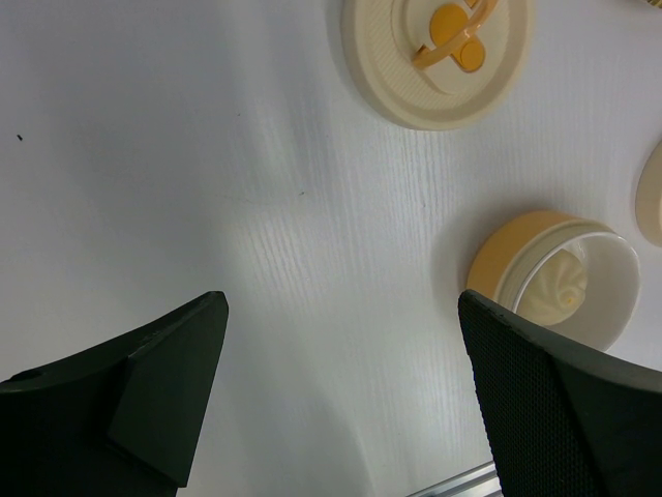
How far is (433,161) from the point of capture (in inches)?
10.63

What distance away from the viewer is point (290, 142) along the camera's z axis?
24.1 centimetres

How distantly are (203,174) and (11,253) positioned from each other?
11.2 centimetres

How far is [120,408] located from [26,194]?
189mm

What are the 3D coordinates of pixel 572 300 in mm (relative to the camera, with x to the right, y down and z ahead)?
(165, 36, 279)

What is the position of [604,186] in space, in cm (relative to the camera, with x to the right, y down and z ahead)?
(21.3, -4.9, 31.7)

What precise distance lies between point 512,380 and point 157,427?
0.290 feet

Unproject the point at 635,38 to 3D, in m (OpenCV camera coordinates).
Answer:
(0.211, -0.148, 0.282)

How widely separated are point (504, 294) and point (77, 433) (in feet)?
0.828

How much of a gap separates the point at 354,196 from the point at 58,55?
0.571ft

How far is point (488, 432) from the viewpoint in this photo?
4.74 inches

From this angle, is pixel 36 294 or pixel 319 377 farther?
pixel 319 377

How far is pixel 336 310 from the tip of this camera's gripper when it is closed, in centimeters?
13.9

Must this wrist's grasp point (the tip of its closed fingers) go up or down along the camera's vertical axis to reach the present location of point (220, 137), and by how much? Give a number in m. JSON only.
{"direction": "up", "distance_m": 0.083}

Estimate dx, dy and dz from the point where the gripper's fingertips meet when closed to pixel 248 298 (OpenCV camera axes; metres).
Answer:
(-0.058, 0.013, 0.116)

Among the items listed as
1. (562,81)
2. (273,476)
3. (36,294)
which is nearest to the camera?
(36,294)

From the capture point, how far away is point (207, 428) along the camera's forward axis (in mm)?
287

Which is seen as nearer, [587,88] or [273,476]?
[587,88]

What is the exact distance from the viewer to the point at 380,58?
0.749 feet

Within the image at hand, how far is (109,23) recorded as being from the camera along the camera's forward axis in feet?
0.653

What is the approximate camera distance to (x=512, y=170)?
11.37 inches

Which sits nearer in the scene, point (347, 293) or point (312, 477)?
point (347, 293)

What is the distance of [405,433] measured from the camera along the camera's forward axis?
1.126 feet

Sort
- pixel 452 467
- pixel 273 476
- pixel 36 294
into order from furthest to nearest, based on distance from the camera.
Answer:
pixel 452 467 → pixel 273 476 → pixel 36 294

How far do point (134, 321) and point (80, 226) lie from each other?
0.065 m

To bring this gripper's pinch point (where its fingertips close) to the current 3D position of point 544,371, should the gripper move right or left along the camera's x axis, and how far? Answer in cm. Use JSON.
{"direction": "right", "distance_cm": 4.3}

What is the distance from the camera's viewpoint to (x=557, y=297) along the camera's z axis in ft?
0.902
